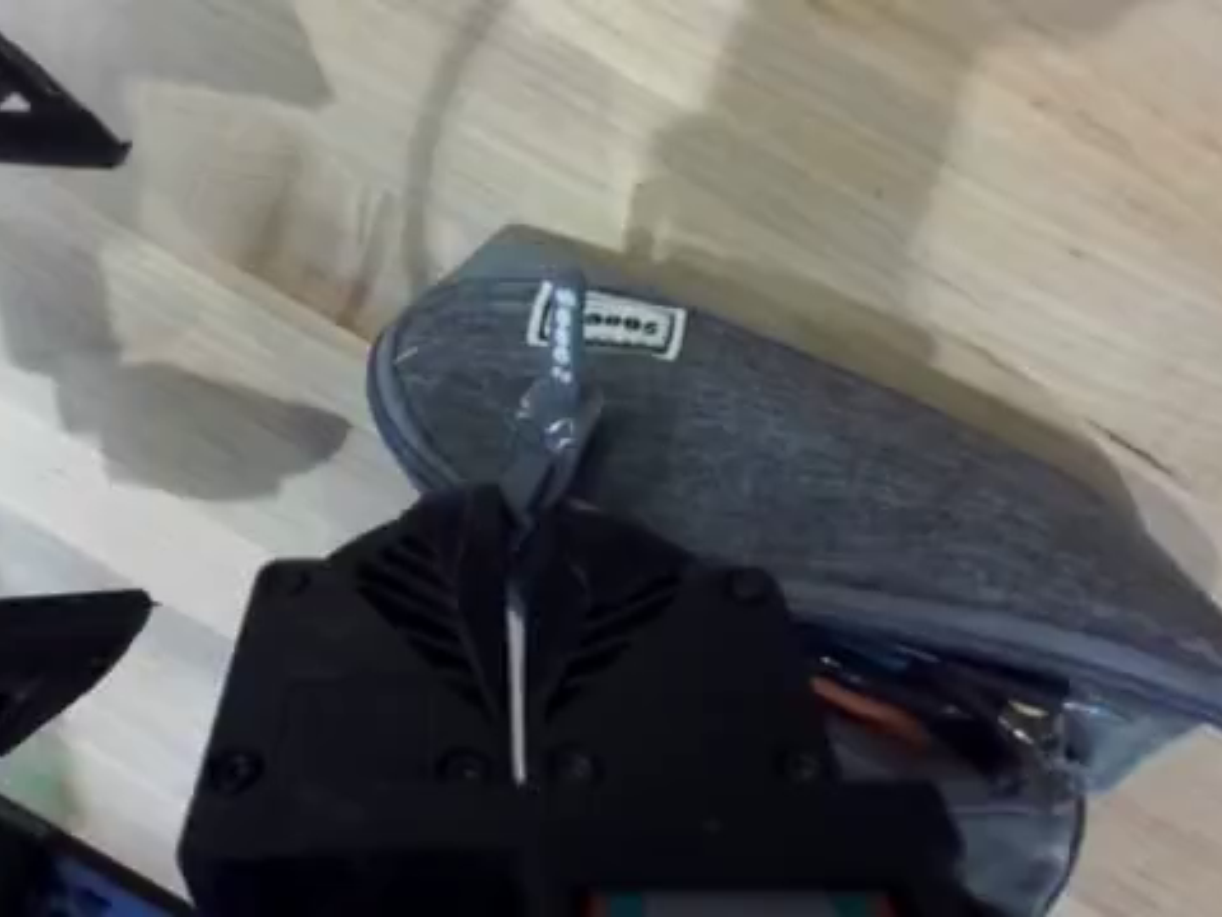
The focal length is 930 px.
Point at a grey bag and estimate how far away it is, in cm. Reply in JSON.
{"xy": [948, 556], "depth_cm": 20.9}
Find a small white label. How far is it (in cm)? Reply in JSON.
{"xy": [637, 327], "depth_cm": 23.1}
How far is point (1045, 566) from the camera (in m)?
0.214
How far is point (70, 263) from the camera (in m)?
0.303
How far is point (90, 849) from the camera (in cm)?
41.8
